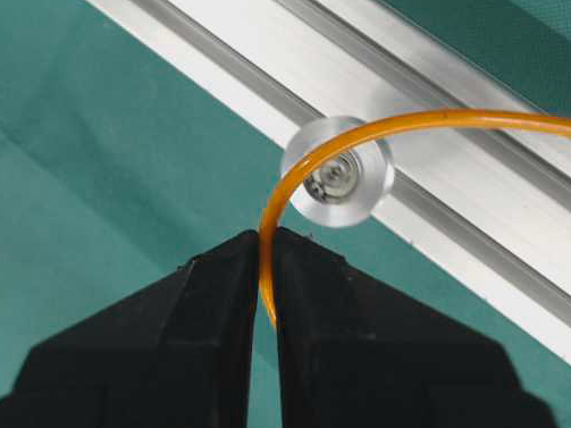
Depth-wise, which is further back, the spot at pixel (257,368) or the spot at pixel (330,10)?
The spot at pixel (257,368)
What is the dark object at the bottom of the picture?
It is a pair of black gripper fingers.
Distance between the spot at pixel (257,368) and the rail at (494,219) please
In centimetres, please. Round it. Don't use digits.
Twelve centimetres
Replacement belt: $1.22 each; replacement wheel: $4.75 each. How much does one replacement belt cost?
One replacement belt costs $1.22.
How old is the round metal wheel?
Can't tell from the photo.
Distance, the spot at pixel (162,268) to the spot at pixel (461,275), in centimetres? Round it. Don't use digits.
Thirteen centimetres
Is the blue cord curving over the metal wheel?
The cord curving over the wheel is orange, not blue.
